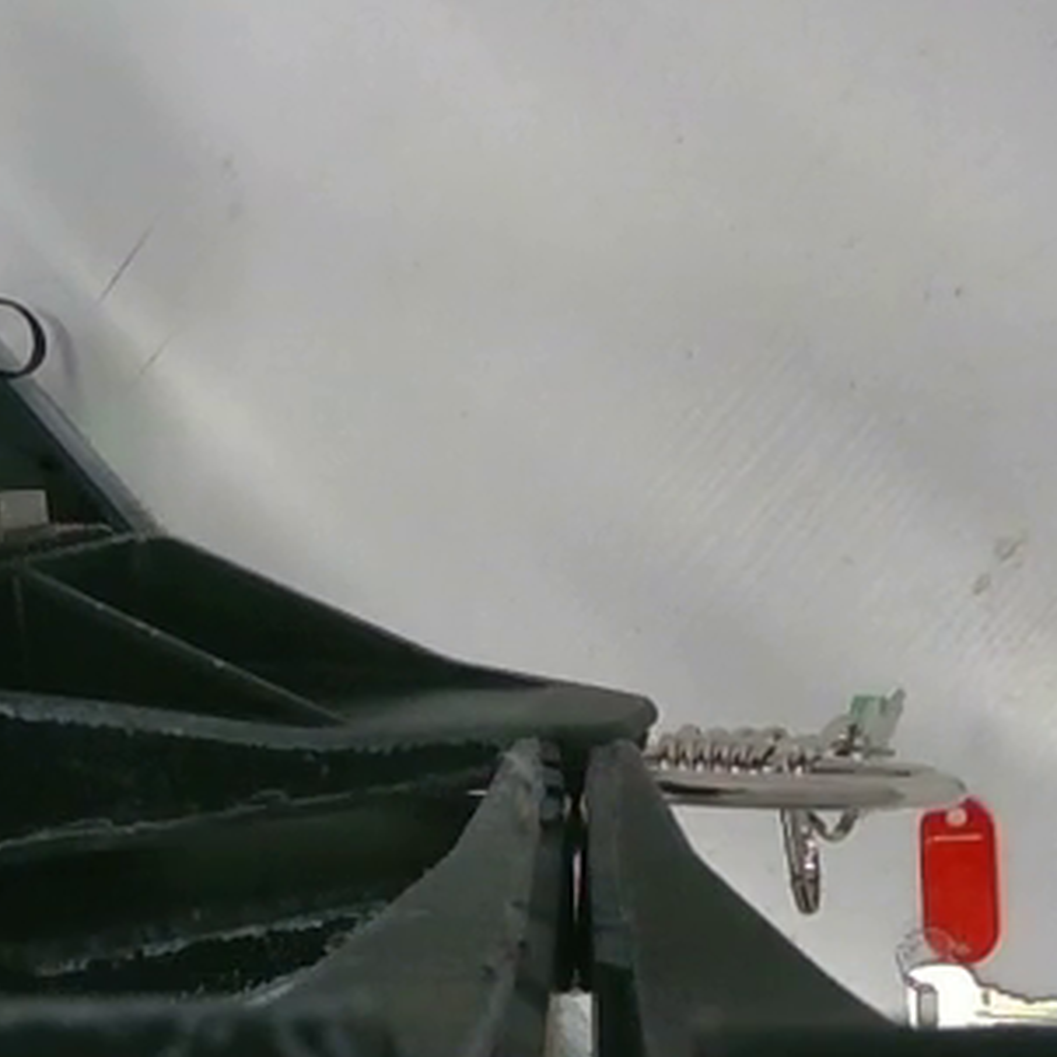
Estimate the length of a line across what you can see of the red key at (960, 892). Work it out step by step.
True span ≈ 4.6 cm
Opposite edges: (960, 806), (960, 960)
Apparent span = 960 − 806 = 154 px
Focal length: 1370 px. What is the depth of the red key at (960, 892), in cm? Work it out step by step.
Distance = focal length × true span ÷ apparent span = 1370 × 4.6 ÷ 154 = 40.9 cm
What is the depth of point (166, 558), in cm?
18.4
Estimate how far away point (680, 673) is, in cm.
44.8
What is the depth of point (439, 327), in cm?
49.6
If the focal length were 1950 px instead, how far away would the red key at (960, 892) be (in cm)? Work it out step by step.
Distance = focal length × true span ÷ apparent span = 1950 × 4.6 ÷ 154 = 58.2 cm
